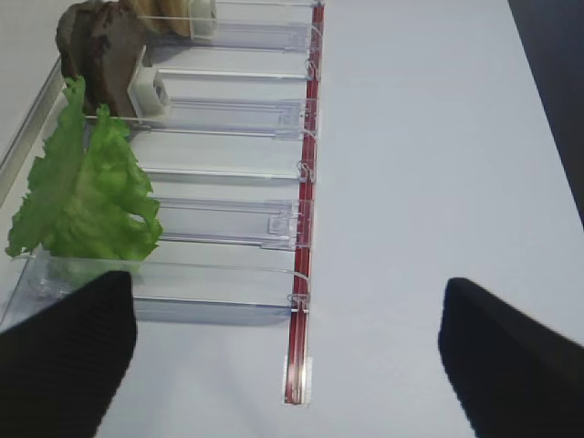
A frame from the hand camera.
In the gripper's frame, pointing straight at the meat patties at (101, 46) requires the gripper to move up.
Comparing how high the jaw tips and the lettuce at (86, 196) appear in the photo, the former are lower.
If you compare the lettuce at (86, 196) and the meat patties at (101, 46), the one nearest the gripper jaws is the lettuce.
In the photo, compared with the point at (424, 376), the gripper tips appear higher.
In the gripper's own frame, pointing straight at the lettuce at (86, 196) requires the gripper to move down.
